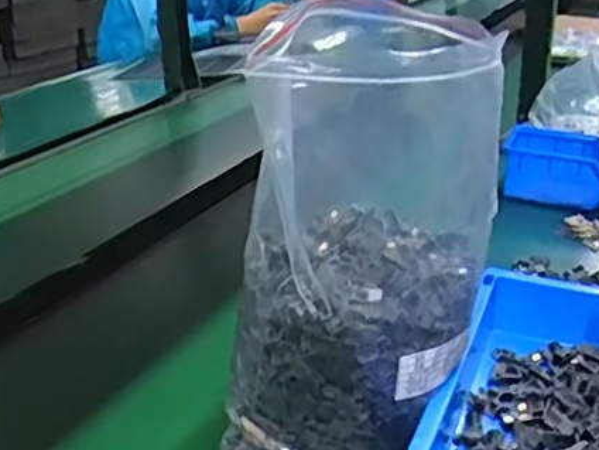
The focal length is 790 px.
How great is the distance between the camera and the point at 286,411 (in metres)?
0.515

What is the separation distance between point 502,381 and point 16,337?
0.455 meters

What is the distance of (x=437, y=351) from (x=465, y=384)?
0.129 m

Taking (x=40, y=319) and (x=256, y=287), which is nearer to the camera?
(x=256, y=287)

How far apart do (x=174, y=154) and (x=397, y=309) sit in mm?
1258

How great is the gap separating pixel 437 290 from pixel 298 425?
12.6 cm

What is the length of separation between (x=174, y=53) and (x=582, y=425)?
1215mm

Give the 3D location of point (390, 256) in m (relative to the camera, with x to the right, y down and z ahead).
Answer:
(0.062, 0.022, 0.539)

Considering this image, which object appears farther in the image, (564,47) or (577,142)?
(564,47)

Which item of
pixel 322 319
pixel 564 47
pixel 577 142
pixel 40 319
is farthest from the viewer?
pixel 564 47

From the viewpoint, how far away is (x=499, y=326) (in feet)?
2.277

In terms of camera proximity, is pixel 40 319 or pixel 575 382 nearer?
pixel 575 382

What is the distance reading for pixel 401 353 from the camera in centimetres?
49.1

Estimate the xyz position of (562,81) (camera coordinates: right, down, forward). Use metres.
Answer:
(0.397, -0.216, 1.178)

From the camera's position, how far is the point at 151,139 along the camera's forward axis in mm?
1561

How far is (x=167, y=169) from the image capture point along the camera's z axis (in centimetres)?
170.9

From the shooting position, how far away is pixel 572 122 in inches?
44.15

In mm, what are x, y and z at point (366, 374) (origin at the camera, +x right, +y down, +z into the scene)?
(41, 92, 485)

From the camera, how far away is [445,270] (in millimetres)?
517

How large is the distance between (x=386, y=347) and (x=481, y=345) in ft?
0.686

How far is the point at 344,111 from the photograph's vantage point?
594 mm

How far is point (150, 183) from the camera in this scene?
5.669ft

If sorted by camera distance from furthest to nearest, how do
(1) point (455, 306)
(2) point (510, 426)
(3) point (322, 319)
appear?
(2) point (510, 426) → (1) point (455, 306) → (3) point (322, 319)
